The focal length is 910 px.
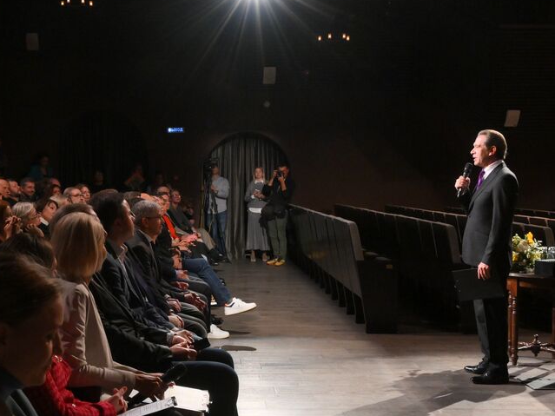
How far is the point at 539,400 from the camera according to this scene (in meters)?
4.87

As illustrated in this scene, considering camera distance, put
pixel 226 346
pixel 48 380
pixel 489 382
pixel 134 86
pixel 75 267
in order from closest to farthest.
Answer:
pixel 48 380 < pixel 75 267 < pixel 489 382 < pixel 226 346 < pixel 134 86

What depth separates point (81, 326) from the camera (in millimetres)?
2759

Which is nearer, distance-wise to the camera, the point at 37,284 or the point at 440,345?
the point at 37,284

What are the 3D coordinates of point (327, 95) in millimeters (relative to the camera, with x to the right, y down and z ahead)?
(767, -1783, 14617)

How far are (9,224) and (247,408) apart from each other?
1544mm

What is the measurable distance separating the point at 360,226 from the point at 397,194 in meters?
4.19

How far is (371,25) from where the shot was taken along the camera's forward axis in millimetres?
14107

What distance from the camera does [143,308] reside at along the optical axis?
164 inches

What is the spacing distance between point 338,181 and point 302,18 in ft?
8.55

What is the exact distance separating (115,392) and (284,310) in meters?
5.25

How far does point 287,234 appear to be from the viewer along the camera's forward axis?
13.3m

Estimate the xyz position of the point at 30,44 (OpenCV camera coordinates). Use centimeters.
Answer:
(-370, -246, 1343)

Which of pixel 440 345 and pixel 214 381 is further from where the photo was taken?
pixel 440 345

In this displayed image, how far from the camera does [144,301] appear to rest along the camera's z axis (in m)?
4.24

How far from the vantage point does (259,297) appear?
353 inches

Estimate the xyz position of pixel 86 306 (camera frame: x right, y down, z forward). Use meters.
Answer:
(-0.61, 0.32, 2.88)

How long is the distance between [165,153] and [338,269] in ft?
22.6

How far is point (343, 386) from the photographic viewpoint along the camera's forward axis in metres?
5.11

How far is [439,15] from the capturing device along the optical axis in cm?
1379

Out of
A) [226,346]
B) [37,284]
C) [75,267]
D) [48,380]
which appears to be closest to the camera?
[37,284]

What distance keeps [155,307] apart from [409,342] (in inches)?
109

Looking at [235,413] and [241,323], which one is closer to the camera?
[235,413]
